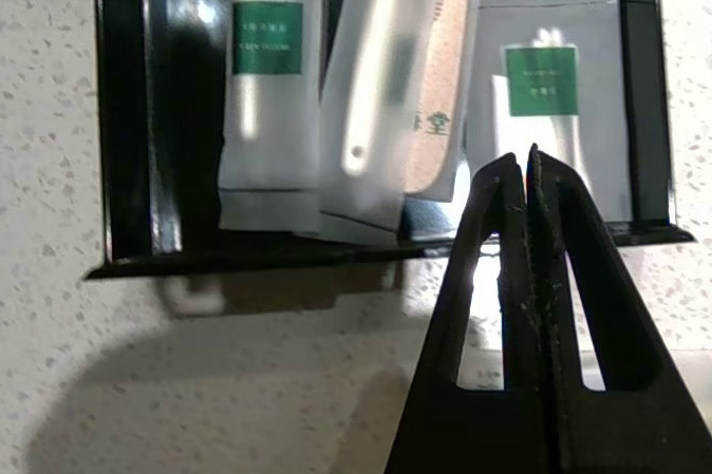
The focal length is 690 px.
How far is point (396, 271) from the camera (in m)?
0.289
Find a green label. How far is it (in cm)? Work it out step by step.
Position in the image: (539, 68)
Edge pixels: (540, 48), (542, 116)
Size in the image = sqrt((542 - 540)**2 + (116 - 48)**2) = 68 px
Actual size ~ 2.7 cm
Depth = focal length * actual size / size in the image = 690 * 2.7 / 68 = 27.4 cm
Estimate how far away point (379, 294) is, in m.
0.287
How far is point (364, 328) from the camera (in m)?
0.285
